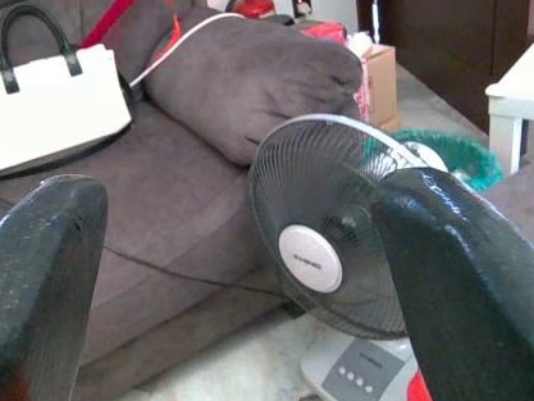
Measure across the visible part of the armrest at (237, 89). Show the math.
True size ≈ 35.1 cm
Edges: (174, 118), (339, 45)
Apparent size = √((339 − 174)² + (118 − 45)²) = 180 px
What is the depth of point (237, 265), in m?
0.892
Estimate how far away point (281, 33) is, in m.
0.968
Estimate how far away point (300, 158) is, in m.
0.709
